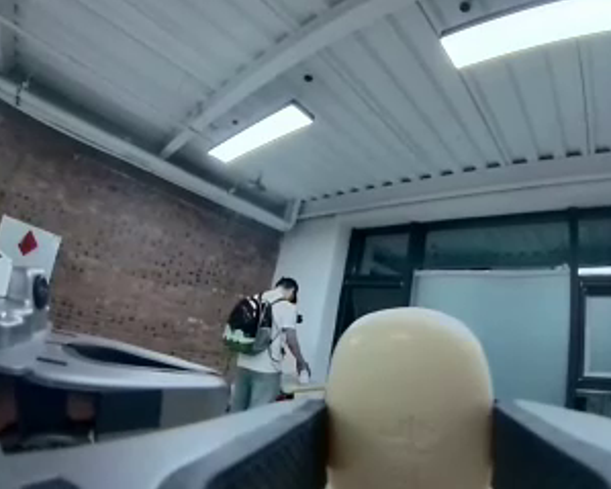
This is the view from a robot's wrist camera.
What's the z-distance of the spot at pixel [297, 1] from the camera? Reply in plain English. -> It's 145 centimetres away.
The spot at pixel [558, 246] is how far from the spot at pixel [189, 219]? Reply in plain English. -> That's roughly 383 centimetres.
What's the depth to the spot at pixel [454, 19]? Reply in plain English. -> About 123 centimetres from the camera.
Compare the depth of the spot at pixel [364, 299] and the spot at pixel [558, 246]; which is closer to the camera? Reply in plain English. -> The spot at pixel [558, 246] is closer to the camera.
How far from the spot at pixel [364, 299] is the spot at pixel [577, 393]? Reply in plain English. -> About 235 centimetres, straight-line.
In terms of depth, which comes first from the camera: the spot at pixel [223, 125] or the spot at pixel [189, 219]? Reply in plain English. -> The spot at pixel [223, 125] is closer to the camera.
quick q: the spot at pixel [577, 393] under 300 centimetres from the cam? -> Yes
